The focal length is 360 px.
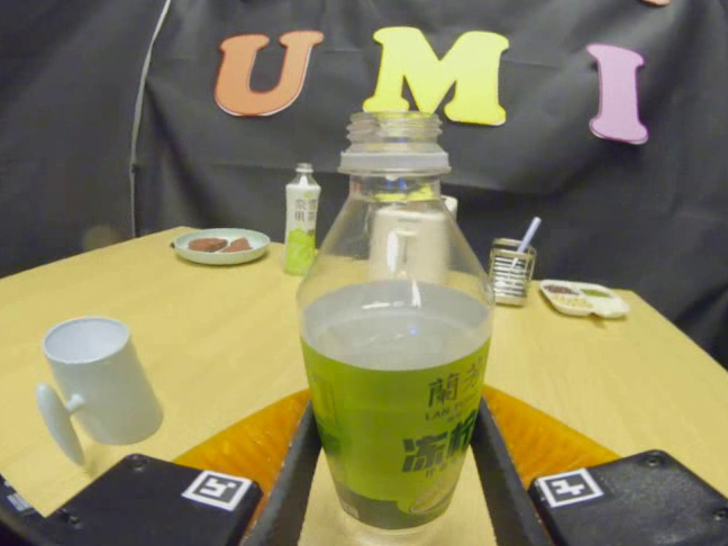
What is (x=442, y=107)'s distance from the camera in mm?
693

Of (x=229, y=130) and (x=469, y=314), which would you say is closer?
(x=469, y=314)

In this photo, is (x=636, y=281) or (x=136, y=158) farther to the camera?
(x=136, y=158)

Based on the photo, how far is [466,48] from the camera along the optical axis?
2.082 ft

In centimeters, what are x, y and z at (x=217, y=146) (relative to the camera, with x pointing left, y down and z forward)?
(40.1, -37.5, 85.6)

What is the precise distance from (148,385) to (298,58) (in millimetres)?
868

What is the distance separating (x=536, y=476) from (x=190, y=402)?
28.6 centimetres

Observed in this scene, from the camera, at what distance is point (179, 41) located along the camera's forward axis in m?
0.802

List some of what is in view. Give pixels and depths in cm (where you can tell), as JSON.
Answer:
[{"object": "white cup", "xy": [99, 384]}, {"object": "orange coaster", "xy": [243, 446], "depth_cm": 10.0}, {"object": "small plate", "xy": [221, 246]}, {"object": "little holder", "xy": [510, 270], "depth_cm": 54.3}, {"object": "bench", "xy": [209, 328], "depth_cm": 40.8}, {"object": "flat white dish", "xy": [585, 298], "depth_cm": 53.3}]

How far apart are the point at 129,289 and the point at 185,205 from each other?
53.9 centimetres

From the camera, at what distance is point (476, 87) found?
2.160ft

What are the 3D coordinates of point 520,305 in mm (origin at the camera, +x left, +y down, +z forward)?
(-248, 62, 539)

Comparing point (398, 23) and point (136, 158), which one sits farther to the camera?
point (136, 158)

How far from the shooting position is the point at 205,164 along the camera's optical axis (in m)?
0.876

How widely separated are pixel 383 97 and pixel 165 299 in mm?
646

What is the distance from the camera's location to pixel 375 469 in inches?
4.30

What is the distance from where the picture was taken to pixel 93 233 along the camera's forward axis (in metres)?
0.895

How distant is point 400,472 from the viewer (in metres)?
0.108
